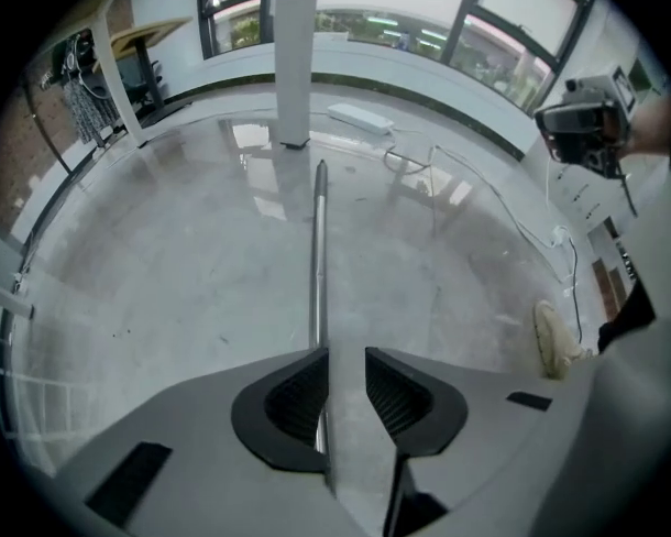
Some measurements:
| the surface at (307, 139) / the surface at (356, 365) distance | 0.43 m |
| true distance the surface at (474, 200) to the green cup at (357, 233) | Not in view |
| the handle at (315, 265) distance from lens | 0.20 m |
